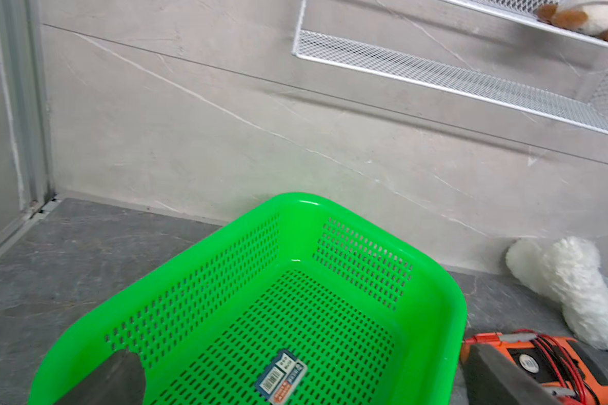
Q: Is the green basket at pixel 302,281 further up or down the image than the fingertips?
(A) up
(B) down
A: A
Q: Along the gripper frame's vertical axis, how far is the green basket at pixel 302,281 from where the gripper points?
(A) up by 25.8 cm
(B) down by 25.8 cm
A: B
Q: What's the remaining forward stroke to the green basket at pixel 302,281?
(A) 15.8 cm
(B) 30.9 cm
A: B
